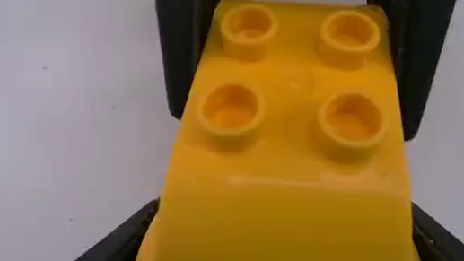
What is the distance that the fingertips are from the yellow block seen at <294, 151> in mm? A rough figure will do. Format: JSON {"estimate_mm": 50}
